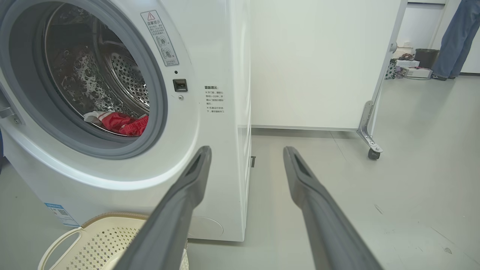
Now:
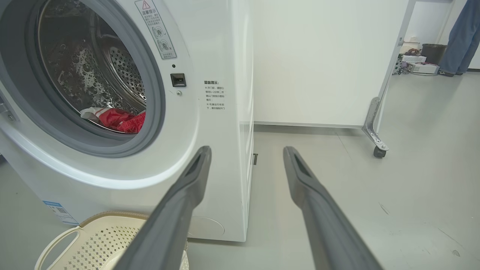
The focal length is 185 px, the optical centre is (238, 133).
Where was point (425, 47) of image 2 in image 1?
[418, 51]
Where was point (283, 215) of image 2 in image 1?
[281, 216]
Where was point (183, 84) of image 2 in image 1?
[185, 89]
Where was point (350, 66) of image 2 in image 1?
[344, 71]
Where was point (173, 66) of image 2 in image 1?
[175, 72]
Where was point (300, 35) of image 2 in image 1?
[295, 42]
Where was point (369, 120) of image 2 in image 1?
[364, 123]
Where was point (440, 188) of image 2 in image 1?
[433, 188]
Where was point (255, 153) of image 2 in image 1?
[253, 156]
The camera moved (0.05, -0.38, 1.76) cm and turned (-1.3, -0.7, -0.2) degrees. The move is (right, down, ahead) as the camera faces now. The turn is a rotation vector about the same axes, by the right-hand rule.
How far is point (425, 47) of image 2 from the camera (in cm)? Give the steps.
Same point in image 1: (418, 51)
Lens distortion: too large to triangulate
Estimated depth: about 207.3 cm
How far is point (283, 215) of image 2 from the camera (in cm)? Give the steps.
Same point in image 1: (281, 216)
Lens distortion: small
With the camera's turn undone = (281, 216) rotated by (1.3, 0.7, 0.2) degrees = (283, 211)
Disparity in y = 211 - 215 = -4 px, too small to triangulate
Estimated depth: about 57.3 cm
